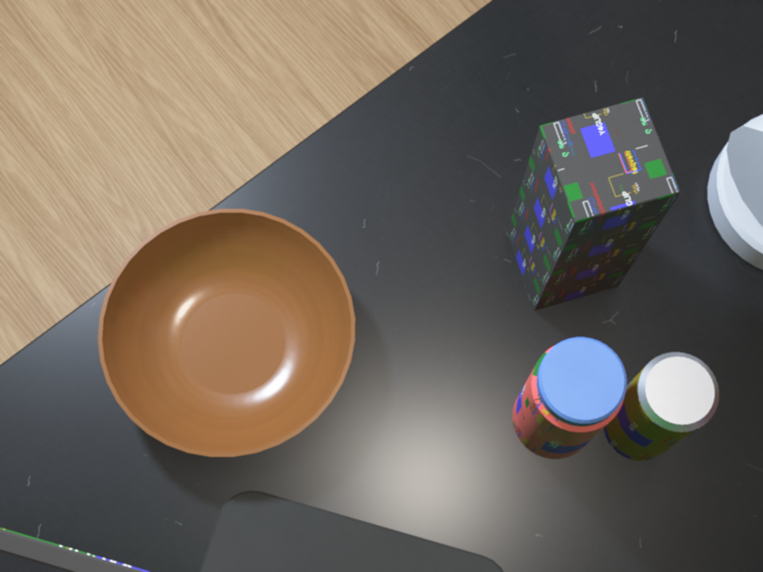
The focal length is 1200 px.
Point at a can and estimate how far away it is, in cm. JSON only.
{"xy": [663, 406], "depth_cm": 77.8}
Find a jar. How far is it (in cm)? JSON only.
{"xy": [569, 397], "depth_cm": 77.2}
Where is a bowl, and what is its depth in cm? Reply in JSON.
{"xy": [226, 332], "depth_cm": 92.6}
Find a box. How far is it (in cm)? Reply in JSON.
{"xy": [589, 202], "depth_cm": 74.4}
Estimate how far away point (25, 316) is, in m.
1.758
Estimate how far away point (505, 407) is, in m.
0.914
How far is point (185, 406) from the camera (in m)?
0.902
